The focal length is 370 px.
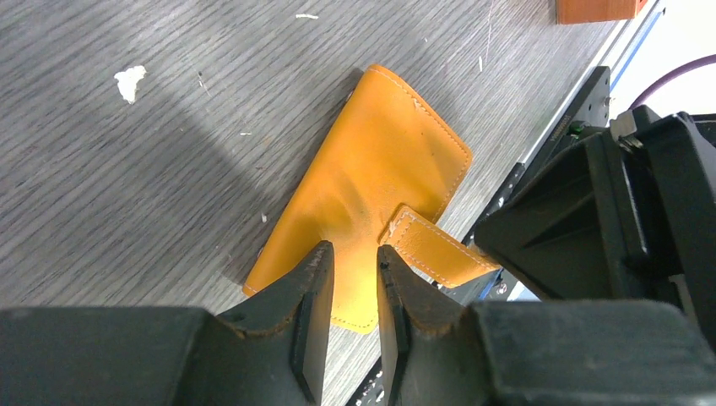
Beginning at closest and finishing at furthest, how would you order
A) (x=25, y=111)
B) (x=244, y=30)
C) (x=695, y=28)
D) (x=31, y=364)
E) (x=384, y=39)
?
(x=31, y=364)
(x=25, y=111)
(x=244, y=30)
(x=384, y=39)
(x=695, y=28)

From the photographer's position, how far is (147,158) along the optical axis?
0.109 metres

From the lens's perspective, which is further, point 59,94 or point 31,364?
point 59,94

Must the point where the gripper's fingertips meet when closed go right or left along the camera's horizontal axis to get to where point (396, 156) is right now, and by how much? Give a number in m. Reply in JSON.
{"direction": "right", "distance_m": 0.019}

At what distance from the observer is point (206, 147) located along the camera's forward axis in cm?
12.0

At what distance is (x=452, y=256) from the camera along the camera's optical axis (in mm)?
166

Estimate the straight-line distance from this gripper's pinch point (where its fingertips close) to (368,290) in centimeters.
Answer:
2.9

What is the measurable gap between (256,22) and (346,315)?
124 millimetres

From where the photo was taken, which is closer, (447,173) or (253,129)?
(253,129)

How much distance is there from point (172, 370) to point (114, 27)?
0.332 ft

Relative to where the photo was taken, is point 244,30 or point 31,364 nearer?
point 31,364

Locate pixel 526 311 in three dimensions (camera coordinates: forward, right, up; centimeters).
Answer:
(3.4, 1.6, -1.0)

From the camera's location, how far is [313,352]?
9.0 cm

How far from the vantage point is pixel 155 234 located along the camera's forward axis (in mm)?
116

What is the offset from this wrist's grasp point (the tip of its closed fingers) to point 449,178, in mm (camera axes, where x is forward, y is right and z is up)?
(18, 45, 30)

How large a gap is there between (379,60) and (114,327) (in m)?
0.152

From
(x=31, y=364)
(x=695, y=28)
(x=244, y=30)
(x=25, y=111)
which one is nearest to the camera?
(x=31, y=364)

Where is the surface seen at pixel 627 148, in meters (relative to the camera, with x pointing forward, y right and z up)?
(0.112, 0.084, 0.018)

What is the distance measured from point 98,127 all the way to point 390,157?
0.101 metres

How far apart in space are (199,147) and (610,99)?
40.5cm

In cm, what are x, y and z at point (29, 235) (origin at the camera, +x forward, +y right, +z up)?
(9.5, -8.6, -0.8)

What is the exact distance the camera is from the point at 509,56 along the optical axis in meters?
0.235

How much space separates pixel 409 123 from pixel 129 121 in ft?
0.331

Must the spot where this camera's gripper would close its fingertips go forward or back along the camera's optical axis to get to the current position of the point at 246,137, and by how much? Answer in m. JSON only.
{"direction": "back", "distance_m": 0.021}

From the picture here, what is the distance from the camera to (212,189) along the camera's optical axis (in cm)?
12.5

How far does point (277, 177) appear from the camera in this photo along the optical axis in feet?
0.462

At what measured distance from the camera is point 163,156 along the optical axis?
0.366 ft
